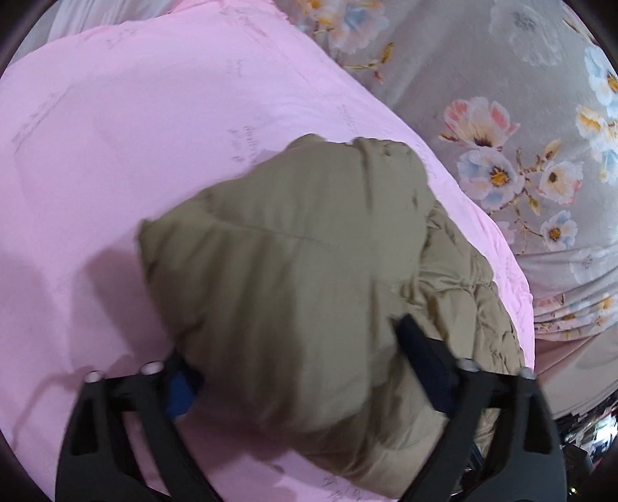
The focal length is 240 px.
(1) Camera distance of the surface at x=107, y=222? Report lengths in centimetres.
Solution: 9.7 centimetres.
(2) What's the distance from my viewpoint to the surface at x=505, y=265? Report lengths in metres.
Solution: About 0.593 metres from the camera.
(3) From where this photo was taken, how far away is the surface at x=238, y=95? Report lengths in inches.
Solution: About 8.7 inches from the camera.
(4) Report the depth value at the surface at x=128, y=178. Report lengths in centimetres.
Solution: About 11.4 centimetres from the camera.
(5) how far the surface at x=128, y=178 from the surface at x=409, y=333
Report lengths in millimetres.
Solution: ~179 millimetres
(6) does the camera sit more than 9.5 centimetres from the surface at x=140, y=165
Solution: yes
